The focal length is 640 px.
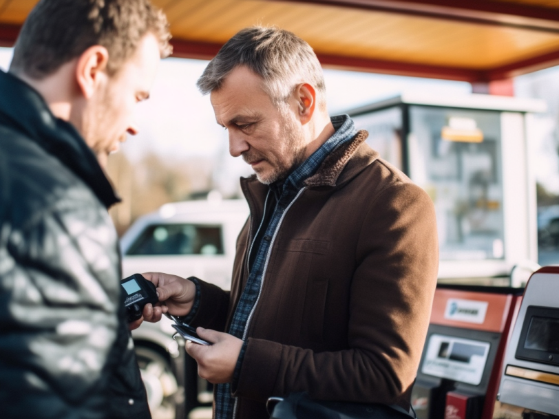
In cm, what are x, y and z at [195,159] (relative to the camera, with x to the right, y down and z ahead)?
(-543, -323, 4113)

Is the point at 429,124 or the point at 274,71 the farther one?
the point at 429,124

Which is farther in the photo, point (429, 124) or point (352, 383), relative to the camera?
point (429, 124)

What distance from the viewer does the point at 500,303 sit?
2685 millimetres

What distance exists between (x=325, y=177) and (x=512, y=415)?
1.19 metres

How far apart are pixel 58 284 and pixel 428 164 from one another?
590 cm

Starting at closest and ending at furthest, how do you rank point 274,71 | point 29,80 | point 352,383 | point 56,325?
point 56,325
point 29,80
point 352,383
point 274,71

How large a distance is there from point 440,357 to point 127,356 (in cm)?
195

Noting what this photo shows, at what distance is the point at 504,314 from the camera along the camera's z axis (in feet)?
8.67

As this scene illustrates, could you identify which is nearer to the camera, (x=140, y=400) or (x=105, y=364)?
(x=105, y=364)

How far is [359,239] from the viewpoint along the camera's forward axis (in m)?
1.85

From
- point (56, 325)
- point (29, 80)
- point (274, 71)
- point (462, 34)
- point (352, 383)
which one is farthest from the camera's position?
point (462, 34)

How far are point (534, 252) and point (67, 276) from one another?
647cm

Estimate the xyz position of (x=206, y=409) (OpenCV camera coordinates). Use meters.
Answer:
(-0.72, 1.95, 6.25)

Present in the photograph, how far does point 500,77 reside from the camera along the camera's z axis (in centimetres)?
684

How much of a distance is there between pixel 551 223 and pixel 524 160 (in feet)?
79.1

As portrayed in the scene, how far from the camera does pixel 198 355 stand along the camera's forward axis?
1.77 metres

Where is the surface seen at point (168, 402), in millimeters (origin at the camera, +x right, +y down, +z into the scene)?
(-1050, 1820, 6032)

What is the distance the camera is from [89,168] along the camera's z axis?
1.22 metres

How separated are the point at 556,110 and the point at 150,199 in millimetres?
24424

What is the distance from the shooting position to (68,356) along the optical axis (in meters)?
1.07

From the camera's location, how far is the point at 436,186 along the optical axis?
667 centimetres

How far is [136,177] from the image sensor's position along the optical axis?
39.4 meters
